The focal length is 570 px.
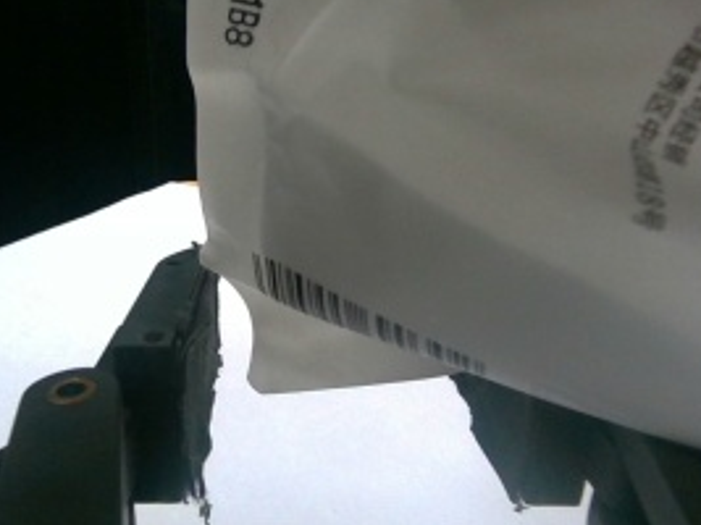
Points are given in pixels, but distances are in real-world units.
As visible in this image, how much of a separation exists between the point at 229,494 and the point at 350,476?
50 millimetres

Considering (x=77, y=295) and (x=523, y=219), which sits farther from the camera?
(x=77, y=295)

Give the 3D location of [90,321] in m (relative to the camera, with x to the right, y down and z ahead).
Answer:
(-0.155, 0.035, 0.325)

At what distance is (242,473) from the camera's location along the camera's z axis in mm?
232

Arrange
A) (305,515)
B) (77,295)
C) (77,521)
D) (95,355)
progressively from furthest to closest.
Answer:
(77,295), (95,355), (305,515), (77,521)

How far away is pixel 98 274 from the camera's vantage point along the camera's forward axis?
1.246 ft

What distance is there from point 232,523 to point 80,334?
15.9 cm

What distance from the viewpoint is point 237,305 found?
355 mm

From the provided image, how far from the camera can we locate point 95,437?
58mm

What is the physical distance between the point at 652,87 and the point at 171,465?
0.07 metres

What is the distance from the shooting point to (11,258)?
1.272 feet

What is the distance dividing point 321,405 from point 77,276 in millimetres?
205

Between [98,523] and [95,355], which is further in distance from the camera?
[95,355]

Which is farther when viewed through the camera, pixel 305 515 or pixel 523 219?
pixel 305 515

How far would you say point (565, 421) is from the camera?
7.8 cm

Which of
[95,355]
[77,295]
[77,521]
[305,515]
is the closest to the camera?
[77,521]

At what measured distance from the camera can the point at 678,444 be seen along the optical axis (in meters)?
0.06

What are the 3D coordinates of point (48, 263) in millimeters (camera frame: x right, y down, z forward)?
(-217, 1, 387)

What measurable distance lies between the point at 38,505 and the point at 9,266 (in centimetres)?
39.1

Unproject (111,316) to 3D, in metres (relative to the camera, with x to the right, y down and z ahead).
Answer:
(-0.144, 0.033, 0.330)

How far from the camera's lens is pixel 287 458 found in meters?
0.24

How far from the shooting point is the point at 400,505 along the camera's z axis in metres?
0.23
